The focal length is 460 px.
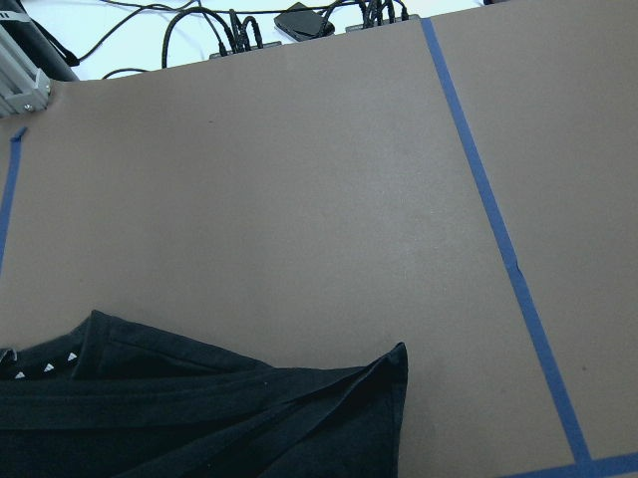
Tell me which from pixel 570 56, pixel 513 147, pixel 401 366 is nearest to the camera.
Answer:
pixel 401 366

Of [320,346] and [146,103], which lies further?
[146,103]

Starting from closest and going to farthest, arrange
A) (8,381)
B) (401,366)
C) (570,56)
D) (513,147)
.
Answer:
(401,366), (8,381), (513,147), (570,56)

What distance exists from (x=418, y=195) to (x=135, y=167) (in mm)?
246

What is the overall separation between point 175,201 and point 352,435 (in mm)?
231

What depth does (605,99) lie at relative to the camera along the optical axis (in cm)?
38.8

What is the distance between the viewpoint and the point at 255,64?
44.6 centimetres

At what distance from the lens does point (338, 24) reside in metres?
0.598

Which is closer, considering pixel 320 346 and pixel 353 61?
pixel 320 346

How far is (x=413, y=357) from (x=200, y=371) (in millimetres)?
147

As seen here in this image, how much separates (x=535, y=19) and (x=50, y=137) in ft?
1.546

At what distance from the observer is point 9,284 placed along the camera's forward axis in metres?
0.368

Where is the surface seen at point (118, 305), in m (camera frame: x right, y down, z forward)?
(-0.154, 0.052, 0.351)

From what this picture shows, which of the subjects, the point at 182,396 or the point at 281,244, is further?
the point at 281,244

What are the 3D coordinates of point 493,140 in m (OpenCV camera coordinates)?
(0.144, -0.080, 0.381)

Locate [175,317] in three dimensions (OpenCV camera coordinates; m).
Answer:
(-0.107, 0.059, 0.343)

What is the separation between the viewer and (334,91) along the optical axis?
1.384 feet

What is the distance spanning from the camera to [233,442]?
29.7 cm

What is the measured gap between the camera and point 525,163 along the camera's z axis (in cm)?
36.9

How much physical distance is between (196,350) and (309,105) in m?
0.233

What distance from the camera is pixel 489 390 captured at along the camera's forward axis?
0.974 ft

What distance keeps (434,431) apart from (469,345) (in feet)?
0.200

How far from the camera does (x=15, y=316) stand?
0.356m
